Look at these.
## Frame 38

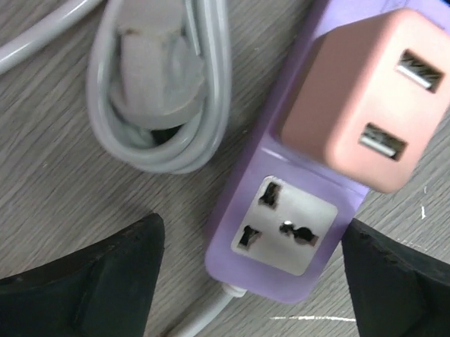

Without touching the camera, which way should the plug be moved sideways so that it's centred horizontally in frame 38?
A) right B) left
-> B)
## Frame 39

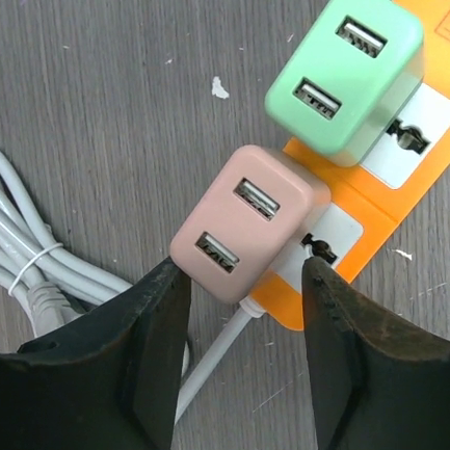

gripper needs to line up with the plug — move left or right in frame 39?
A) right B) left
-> A)
